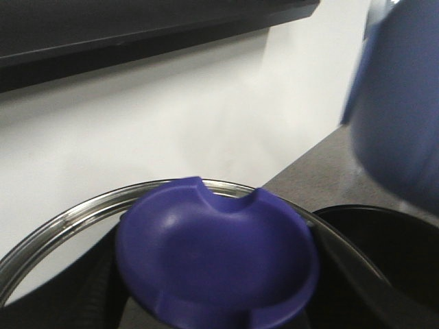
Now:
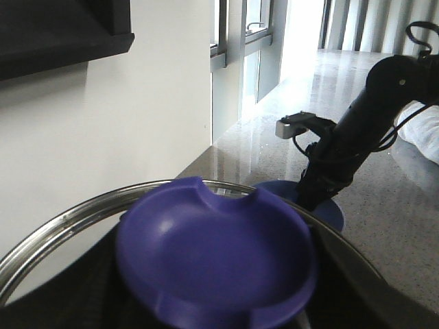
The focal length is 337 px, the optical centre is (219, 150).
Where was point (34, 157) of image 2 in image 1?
[224, 108]
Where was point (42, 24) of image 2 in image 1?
out of view
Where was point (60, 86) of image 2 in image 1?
[247, 48]
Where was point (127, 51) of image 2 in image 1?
[310, 15]
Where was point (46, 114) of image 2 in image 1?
[236, 72]
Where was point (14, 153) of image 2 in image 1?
[213, 102]
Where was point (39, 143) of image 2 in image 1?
[228, 96]
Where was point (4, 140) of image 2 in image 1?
[209, 90]
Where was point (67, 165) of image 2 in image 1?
[242, 118]
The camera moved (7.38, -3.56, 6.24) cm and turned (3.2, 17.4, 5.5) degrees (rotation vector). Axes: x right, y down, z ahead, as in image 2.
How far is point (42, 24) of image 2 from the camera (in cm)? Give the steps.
In image 1: out of view, so can't triangulate
Estimated depth ≈ 32.4 cm
